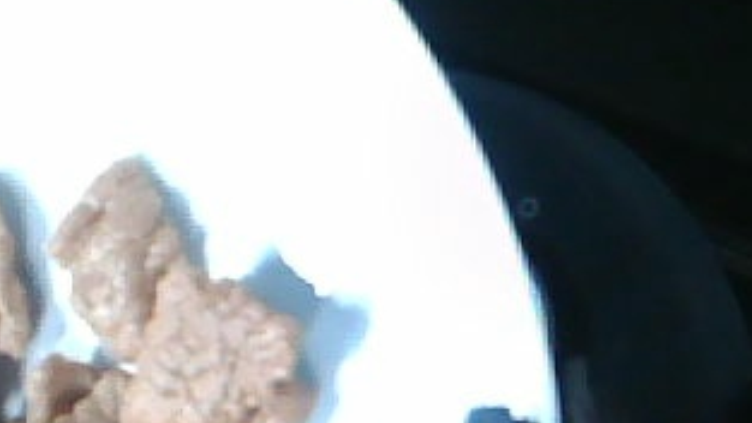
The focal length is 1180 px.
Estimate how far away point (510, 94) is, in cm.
19.1
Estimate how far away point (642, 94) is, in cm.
18.9
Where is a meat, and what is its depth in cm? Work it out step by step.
Pixel: (116, 243)
Edge pixels: (72, 283), (179, 239)
Apparent span = √((179 - 72)² + (283 - 239)²) = 116 px
Physical span ≈ 1.4 cm
Distance from the camera = focal length × physical span / apparent span = 1180 × 1.4 / 116 = 14.2 cm
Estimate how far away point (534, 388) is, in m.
0.107
